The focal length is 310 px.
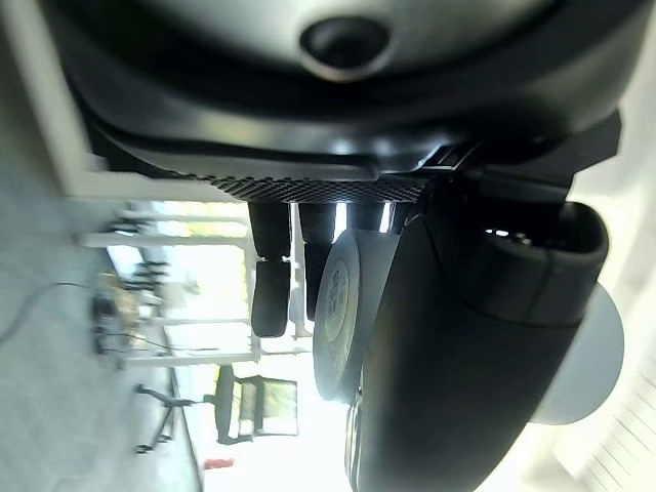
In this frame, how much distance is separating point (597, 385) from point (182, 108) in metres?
0.143

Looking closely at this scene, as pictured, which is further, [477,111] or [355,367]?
[355,367]

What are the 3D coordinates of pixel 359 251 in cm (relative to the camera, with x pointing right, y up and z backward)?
(0.6, 0.2, -10.7)

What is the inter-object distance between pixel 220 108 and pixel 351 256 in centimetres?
6.8

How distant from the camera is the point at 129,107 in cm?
5.1

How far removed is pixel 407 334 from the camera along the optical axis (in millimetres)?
68

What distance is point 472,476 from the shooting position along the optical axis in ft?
0.238

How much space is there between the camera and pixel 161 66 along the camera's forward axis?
1.92 inches

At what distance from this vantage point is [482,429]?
0.069 metres

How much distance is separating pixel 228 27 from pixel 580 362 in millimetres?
128

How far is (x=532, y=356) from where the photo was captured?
60mm

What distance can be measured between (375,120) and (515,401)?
0.207 feet

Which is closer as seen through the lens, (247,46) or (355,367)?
(247,46)

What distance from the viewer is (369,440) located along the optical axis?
0.077 meters

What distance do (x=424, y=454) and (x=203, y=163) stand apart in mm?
80

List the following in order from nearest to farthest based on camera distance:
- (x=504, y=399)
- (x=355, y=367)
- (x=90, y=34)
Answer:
(x=90, y=34) < (x=504, y=399) < (x=355, y=367)

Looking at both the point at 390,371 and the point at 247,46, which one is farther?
the point at 390,371

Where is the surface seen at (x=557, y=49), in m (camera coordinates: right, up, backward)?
(0.030, 0.030, -0.043)

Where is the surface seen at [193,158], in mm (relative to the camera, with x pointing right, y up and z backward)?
(-30, 20, -62)

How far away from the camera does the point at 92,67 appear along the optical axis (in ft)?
0.154

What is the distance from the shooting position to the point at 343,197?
0.099m

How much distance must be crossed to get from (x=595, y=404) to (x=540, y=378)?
2.78 inches

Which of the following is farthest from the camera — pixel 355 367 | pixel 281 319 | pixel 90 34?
pixel 281 319
